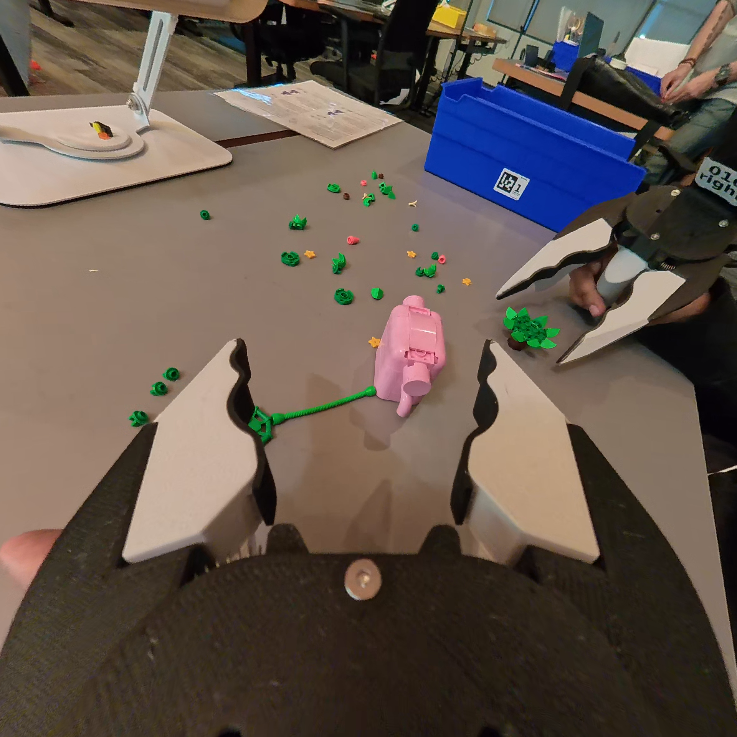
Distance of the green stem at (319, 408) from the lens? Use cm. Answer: I'd say 19 centimeters.
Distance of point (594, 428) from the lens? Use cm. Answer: I'd say 24 centimeters.
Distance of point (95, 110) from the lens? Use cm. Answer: I'd say 35 centimeters.
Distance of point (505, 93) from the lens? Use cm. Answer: I'd say 53 centimeters.
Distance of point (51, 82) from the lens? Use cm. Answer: I'd say 191 centimeters.
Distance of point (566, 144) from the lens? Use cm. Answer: I'd say 39 centimeters.
